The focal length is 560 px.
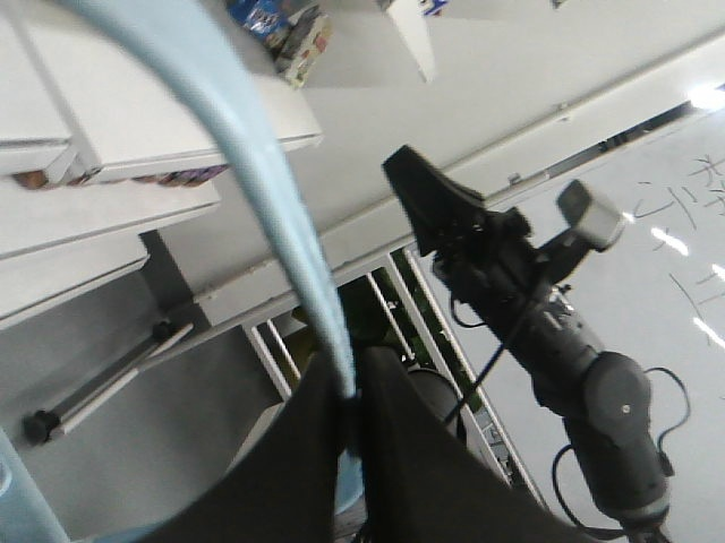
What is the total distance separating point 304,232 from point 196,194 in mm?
1305

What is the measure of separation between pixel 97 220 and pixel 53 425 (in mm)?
529

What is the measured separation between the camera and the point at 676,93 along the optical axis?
1385 mm

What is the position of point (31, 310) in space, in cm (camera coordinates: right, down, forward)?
(-63.1, 12.5, 112.5)

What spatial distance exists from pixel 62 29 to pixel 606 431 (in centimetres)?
59.0

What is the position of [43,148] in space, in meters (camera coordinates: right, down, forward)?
(-0.251, -0.082, 0.465)

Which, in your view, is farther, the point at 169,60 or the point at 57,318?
the point at 57,318

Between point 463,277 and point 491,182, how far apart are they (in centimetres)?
120.9

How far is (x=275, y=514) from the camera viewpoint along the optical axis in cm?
6.2

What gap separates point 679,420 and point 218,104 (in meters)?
1.38

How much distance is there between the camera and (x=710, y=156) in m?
1.08

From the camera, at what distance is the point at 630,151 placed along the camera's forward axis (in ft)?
3.65

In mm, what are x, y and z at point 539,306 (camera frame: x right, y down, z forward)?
(135, 41, 393)

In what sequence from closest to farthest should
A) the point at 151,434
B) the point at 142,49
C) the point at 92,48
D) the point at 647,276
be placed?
the point at 142,49, the point at 92,48, the point at 647,276, the point at 151,434

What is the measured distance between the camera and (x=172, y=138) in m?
0.67

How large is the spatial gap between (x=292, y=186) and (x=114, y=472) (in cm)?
149.0

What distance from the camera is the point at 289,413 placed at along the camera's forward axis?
0.09m

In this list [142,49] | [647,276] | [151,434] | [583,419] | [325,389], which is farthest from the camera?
[151,434]

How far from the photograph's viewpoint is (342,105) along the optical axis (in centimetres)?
154.4

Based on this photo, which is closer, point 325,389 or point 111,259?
point 325,389

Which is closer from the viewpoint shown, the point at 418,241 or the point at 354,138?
the point at 418,241

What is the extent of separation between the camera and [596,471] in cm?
41.4

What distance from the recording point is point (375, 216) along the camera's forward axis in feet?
5.32
